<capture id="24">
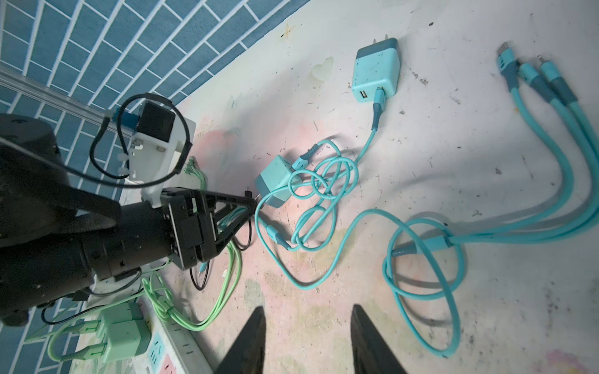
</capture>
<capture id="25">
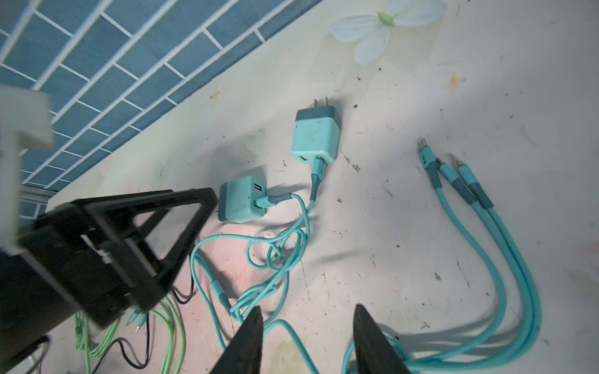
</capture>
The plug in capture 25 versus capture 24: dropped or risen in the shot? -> dropped
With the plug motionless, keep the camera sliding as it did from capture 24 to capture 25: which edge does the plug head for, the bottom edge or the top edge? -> the bottom edge
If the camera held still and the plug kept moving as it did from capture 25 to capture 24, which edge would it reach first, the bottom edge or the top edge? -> the top edge
